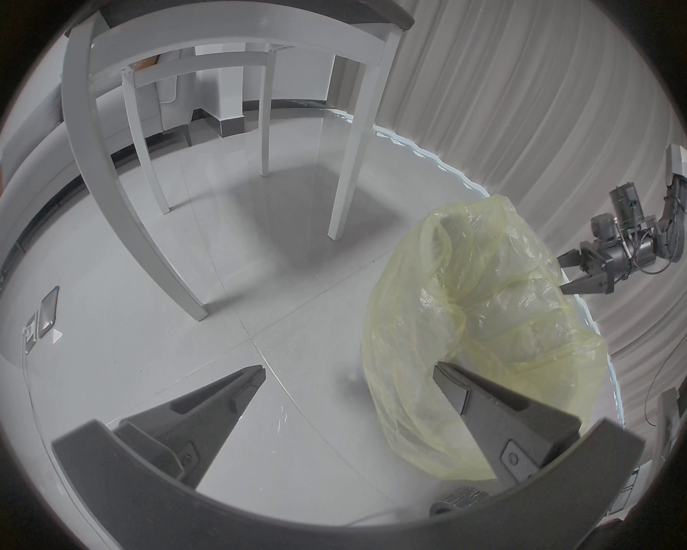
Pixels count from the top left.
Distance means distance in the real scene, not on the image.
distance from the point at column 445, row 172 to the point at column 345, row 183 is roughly 1148 mm
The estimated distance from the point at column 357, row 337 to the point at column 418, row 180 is 839 mm.
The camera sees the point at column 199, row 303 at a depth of 260 mm.
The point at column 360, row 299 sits 371 mm from the camera.
